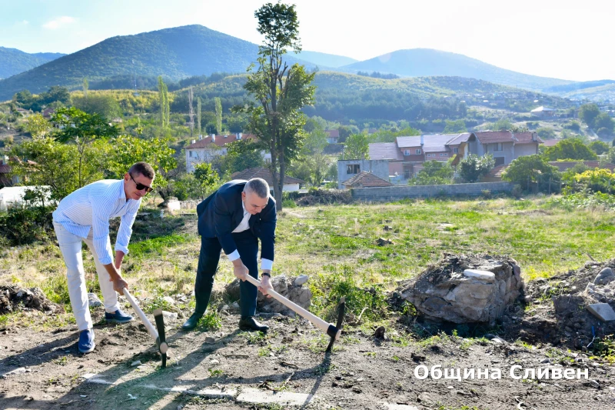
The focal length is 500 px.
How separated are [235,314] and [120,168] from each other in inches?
523

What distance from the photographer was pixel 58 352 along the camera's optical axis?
4.48 m

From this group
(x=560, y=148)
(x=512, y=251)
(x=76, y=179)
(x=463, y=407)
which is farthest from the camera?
(x=560, y=148)

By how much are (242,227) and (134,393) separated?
69.0 inches

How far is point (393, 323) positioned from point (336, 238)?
381 inches

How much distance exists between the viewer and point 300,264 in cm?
1115

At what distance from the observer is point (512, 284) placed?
6.21 m

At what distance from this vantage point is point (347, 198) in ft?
107

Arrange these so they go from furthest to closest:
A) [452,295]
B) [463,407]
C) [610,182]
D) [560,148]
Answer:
[560,148]
[610,182]
[452,295]
[463,407]

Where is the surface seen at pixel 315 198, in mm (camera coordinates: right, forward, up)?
(517, 32219, 443)

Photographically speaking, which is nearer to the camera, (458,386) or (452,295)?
(458,386)

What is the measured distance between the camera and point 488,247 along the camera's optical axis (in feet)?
44.9

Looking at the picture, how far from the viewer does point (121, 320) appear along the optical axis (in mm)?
5219

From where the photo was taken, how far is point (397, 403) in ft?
11.6

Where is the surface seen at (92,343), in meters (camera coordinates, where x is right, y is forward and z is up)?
(-1.94, 4.54, -1.25)

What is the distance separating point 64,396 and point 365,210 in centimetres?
2297

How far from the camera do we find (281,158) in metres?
26.8

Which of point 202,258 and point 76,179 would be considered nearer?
point 202,258

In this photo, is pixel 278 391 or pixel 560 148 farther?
pixel 560 148

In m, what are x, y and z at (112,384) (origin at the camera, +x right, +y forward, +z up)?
(-1.49, 3.84, -1.37)

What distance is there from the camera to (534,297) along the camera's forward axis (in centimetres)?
641

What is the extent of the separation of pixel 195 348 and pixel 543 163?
3367cm

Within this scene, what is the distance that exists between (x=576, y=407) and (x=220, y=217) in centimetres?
318
